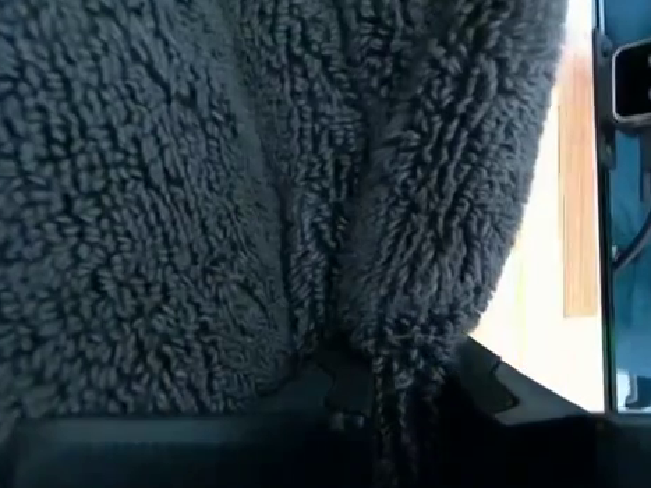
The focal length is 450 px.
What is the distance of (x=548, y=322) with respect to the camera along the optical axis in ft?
0.67

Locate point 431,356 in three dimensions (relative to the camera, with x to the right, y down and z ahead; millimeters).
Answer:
(19, 20, 78)

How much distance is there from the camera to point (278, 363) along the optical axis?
0.347ft

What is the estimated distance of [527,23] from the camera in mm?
91

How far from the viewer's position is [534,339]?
0.20 meters

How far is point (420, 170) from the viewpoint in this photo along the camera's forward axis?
3.57 inches

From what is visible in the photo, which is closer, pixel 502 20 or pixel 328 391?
pixel 328 391

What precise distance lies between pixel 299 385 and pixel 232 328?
1.67 inches

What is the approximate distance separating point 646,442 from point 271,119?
97 millimetres

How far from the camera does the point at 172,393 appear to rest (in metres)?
0.10

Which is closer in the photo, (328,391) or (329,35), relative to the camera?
(328,391)

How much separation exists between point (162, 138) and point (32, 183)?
0.03 meters

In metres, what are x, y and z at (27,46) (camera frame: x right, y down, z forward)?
(-0.057, -0.038, 0.090)

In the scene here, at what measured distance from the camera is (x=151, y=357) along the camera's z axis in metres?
0.10

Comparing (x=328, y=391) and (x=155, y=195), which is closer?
(x=328, y=391)

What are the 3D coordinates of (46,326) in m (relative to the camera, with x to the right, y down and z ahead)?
(-0.053, 0.016, 0.089)

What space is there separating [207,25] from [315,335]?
7.6 cm

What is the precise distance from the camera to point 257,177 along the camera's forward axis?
0.11 m

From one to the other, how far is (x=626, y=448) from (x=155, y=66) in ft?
0.34

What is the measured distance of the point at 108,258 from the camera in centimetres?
9.4
